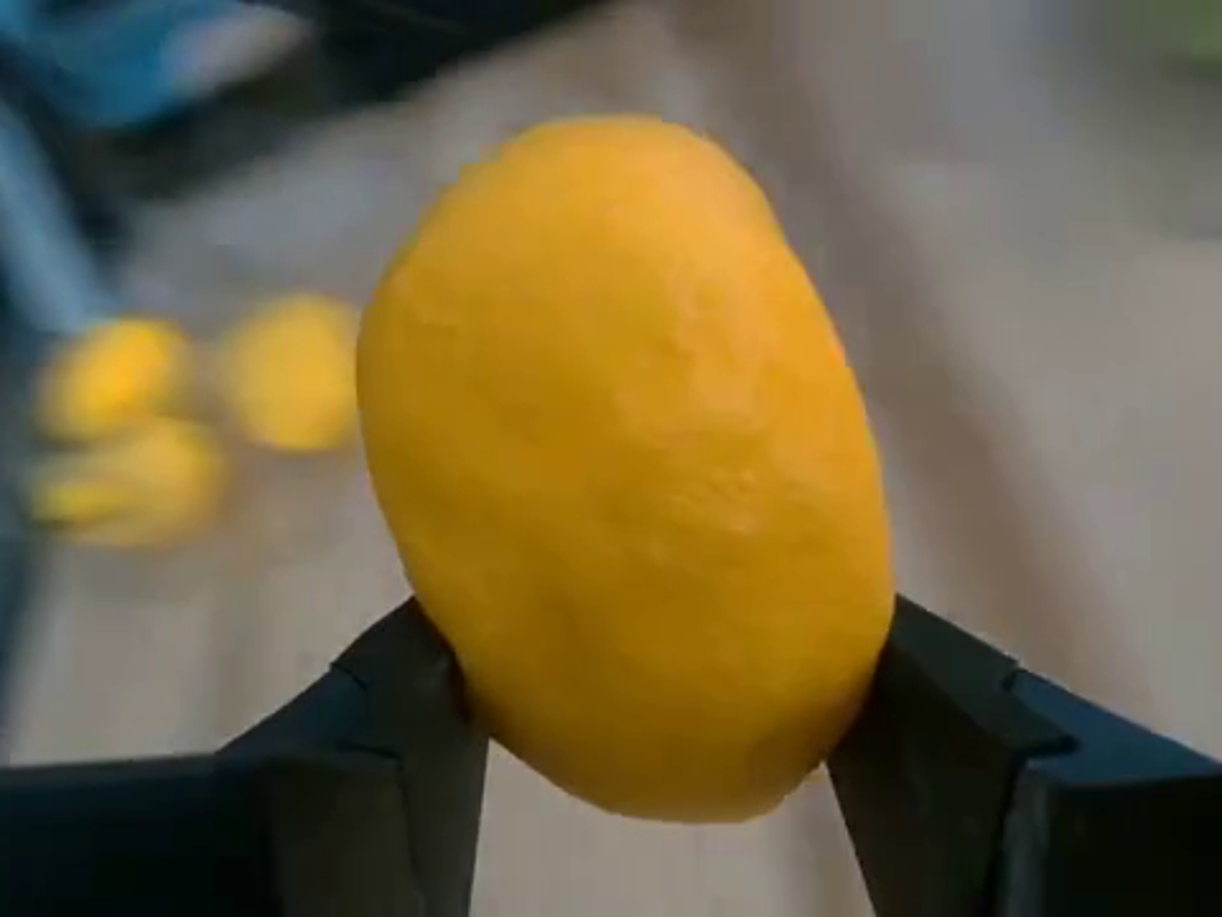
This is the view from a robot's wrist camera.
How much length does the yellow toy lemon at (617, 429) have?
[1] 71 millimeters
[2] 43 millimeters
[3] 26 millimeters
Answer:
1
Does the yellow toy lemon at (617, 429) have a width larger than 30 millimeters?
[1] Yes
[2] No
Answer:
1
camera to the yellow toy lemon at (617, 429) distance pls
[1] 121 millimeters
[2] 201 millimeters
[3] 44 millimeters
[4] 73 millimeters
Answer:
4
